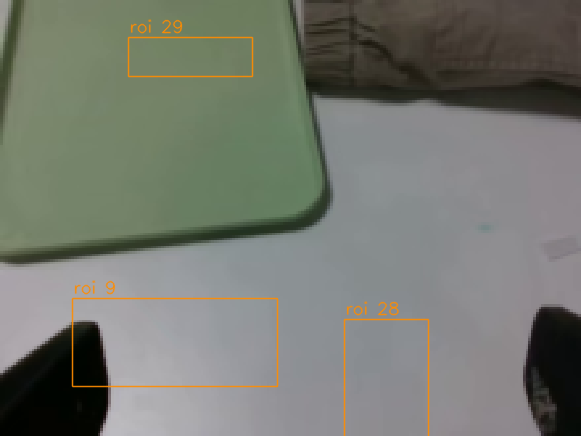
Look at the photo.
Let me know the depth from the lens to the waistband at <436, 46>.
Approx. 421 millimetres.
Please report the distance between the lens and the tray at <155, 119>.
Approx. 437 millimetres.
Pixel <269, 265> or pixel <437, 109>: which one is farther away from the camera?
Pixel <437, 109>.
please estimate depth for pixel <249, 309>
Approx. 359 millimetres.
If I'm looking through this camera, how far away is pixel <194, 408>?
Approx. 327 millimetres.
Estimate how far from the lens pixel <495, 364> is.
Approx. 340 millimetres.
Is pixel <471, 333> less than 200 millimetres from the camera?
No.
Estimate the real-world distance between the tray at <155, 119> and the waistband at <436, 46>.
Approx. 223 millimetres.
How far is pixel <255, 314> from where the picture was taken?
Approx. 357 millimetres.
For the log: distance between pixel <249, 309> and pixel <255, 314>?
Approx. 6 millimetres.
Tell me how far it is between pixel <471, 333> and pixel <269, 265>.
Approx. 137 millimetres.
